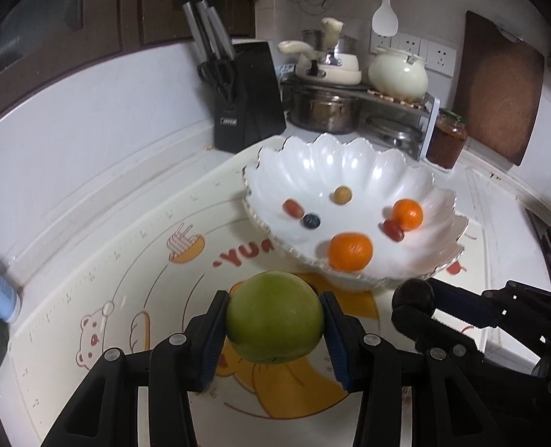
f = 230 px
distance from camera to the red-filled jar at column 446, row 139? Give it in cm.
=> That's 41.8 centimeters.
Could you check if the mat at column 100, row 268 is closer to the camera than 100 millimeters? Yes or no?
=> no
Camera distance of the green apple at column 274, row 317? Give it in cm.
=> About 8.7 centimeters from the camera.
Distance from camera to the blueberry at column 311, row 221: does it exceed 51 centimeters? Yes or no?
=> no
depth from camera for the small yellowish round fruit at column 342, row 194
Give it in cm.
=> It's about 31.1 centimeters away.
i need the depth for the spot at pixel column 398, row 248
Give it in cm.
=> The camera is 26.4 centimeters from the spot at pixel column 398, row 248.
